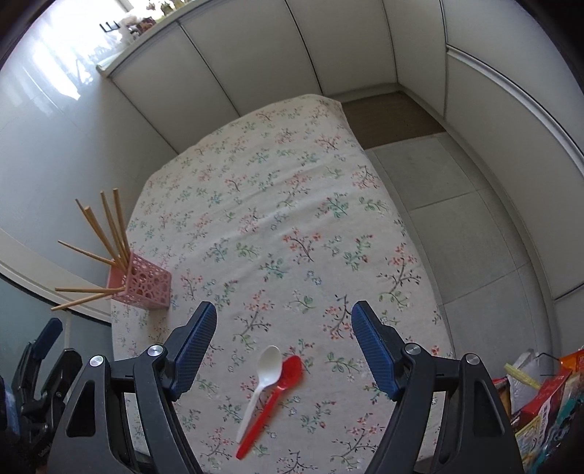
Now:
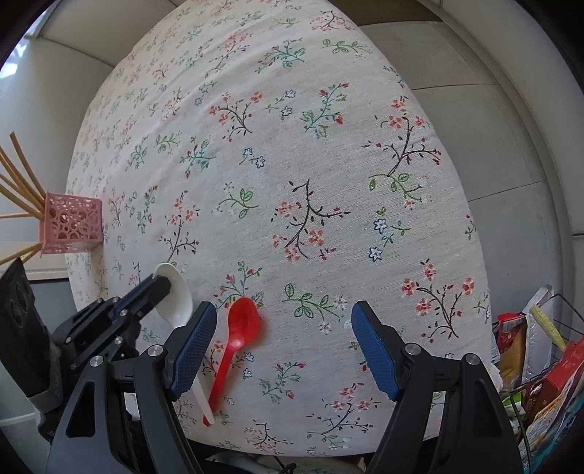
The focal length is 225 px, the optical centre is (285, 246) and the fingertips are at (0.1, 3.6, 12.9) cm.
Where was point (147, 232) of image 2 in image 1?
[224, 311]
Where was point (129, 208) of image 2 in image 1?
[206, 289]
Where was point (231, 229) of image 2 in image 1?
[296, 318]
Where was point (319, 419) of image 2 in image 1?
[341, 443]
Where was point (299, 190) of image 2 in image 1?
[340, 300]
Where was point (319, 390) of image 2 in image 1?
[344, 420]
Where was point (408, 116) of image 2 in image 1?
[404, 257]
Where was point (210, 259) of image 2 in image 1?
[278, 336]
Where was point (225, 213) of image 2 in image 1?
[293, 309]
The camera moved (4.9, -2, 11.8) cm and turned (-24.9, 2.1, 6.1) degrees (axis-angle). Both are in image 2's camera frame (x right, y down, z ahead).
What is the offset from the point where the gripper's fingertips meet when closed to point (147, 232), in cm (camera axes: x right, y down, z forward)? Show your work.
Same point in image 1: (224, 311)
Lens distortion: too large to triangulate
Estimated depth ≈ 20.8 cm
Right of the camera ≈ -14.8 cm
Down from the camera ≈ -1.4 cm
From the fingertips = (right, down, depth) - fingertips = (-14.8, -1.4, 20.8) - (0.1, 3.6, 12.9) = (-14.9, -5.0, 7.9) cm
Between the fingers? no
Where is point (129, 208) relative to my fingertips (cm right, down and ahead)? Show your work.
Same point in image 1: (206, 289)
Lens distortion: too large to triangulate
Estimated depth ≈ 22.2 cm
Right of the camera ≈ -19.1 cm
Down from the camera ≈ -4.6 cm
From the fingertips = (right, down, depth) - fingertips = (-19.1, -4.6, 22.2) - (0.1, 3.6, 12.9) = (-19.2, -8.2, 9.3) cm
Between the fingers? no
